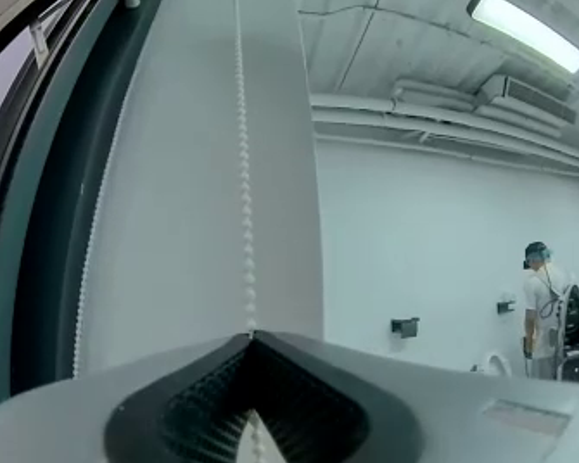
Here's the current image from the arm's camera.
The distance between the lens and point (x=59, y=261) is 0.17 m.
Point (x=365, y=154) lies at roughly 2.09 m from the camera.
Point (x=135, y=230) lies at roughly 0.22 m from the camera.
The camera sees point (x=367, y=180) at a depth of 2.04 m.
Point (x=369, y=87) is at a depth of 1.88 m.
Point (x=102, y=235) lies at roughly 0.21 m from the camera.
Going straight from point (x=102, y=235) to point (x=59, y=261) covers 0.05 m.
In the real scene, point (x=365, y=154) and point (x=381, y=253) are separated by 0.80 m, point to point.
